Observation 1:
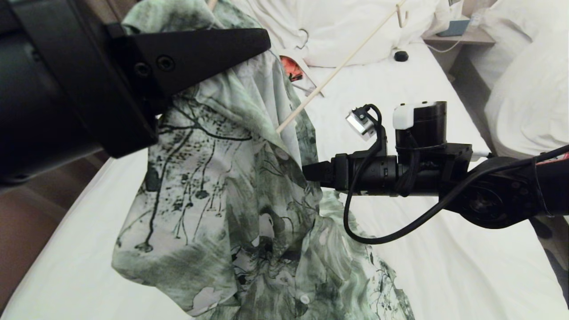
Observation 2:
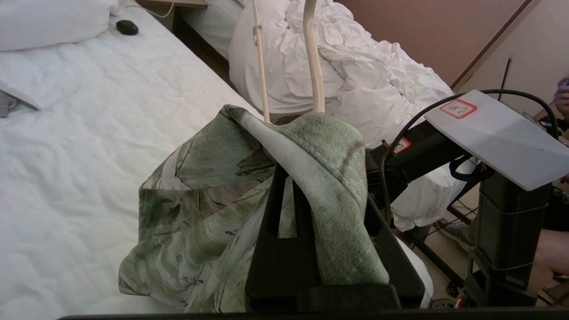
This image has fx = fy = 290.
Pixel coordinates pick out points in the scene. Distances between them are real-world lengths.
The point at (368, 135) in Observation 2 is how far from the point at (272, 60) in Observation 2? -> Approximately 0.51 metres.
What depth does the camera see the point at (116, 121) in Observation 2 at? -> About 0.63 metres.
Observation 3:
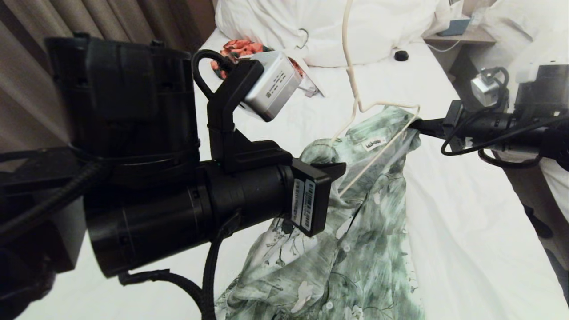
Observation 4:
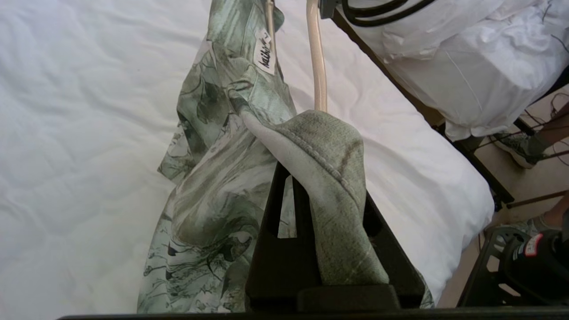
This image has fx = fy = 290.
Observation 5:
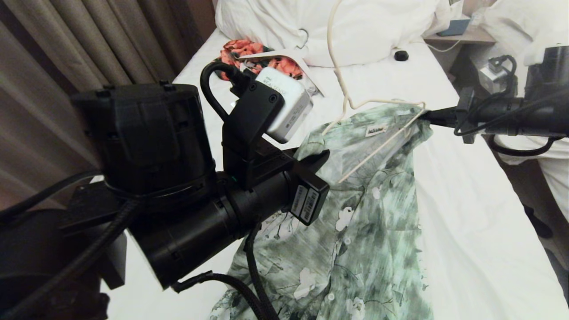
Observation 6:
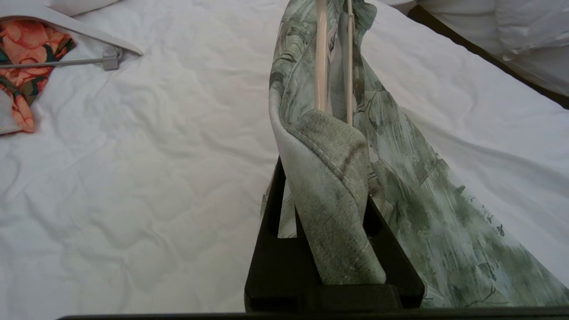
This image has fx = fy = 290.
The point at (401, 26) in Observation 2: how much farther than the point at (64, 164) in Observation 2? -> The point at (401, 26) in Observation 2 is 2.41 metres farther back.
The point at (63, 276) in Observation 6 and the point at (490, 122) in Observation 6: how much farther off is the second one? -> By about 0.07 metres.
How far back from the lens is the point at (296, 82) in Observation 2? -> Its depth is about 1.25 metres.
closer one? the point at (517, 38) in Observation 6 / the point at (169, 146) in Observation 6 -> That would be the point at (169, 146) in Observation 6.
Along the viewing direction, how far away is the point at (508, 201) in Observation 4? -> Approximately 1.37 metres.
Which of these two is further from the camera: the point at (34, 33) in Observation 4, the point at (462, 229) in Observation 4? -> The point at (462, 229) in Observation 4 is deeper.
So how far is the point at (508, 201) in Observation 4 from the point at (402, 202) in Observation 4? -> I get 1.27 metres.
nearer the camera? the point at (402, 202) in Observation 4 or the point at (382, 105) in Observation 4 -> The point at (402, 202) in Observation 4 is closer to the camera.
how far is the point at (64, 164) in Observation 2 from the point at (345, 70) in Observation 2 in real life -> Approximately 1.03 metres.
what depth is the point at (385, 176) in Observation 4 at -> About 0.47 metres.
